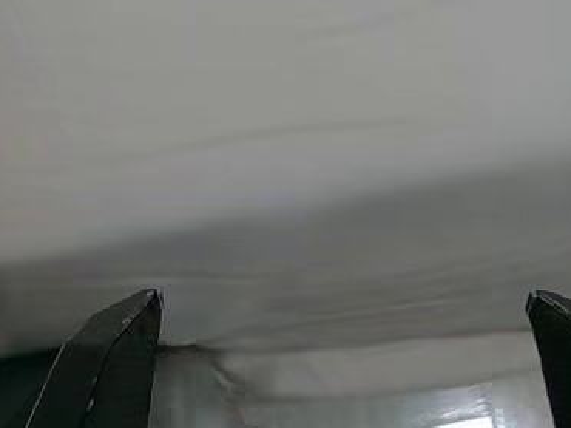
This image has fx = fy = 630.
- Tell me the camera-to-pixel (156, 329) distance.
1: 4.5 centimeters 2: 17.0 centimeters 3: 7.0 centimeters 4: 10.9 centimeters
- 4
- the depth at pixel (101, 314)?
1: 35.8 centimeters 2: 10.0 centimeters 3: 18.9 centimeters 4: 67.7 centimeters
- 2
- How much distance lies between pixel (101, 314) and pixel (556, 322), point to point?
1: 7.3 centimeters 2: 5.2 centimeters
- 1
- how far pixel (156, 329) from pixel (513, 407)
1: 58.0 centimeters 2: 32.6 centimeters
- 1
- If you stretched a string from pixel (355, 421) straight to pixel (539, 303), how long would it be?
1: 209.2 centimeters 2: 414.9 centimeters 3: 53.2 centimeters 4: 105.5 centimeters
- 3
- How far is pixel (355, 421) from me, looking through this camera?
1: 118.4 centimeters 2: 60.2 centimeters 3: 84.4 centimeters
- 2
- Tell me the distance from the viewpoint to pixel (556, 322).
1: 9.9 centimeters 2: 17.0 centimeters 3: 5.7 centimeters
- 1
